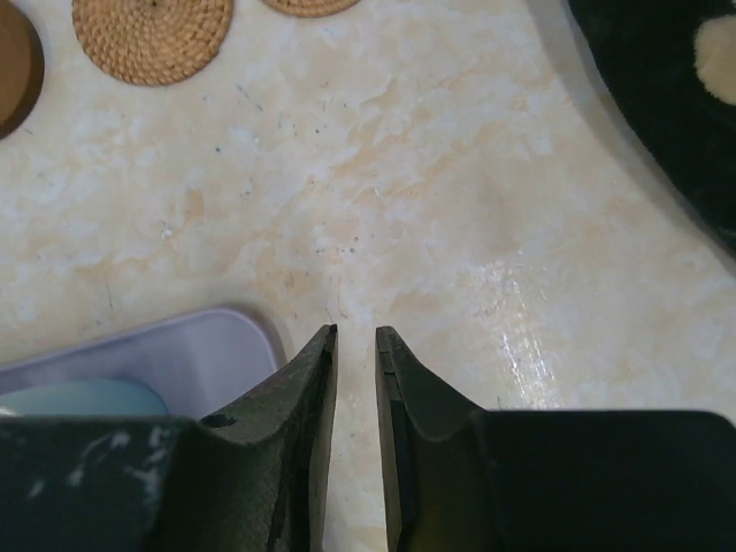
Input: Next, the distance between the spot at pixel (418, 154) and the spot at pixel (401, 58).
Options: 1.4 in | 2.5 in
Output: 2.5 in
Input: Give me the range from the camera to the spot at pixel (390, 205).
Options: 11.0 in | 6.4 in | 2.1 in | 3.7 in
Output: 11.0 in
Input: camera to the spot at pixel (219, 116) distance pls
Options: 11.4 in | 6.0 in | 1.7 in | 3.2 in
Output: 11.4 in
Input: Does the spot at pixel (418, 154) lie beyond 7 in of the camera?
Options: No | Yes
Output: Yes
